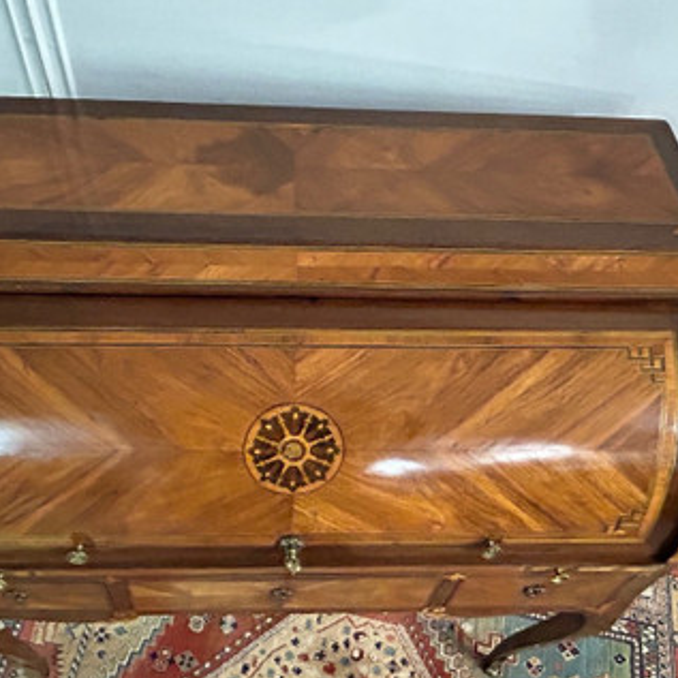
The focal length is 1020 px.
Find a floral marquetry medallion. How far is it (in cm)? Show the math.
Pixel: (294, 448)
Opposite edges: (244, 452), (341, 445)
Span in pixels = √((341 − 244)² + (452 − 445)²) = 97 px
Physical span ≈ 11.9 cm
Depth = focal length × physical span ÷ span in pixels = 1020 × 11.9 ÷ 97 = 125.1 cm
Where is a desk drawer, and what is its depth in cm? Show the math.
Pixel: (285, 593)
Opposite edges: (131, 595), (435, 593)
Span in pixels = √((435 − 131)² + (595 − 593)²) = 304 px
Physical span ≈ 43.3 cm
Depth = focal length × physical span ÷ span in pixels = 1020 × 43.3 ÷ 304 = 145.3 cm
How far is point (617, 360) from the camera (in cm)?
127.5
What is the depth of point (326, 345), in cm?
125.2
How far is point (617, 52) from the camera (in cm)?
144.2
